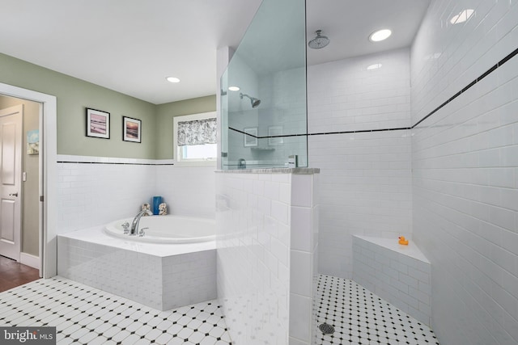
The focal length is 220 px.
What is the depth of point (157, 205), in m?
3.564
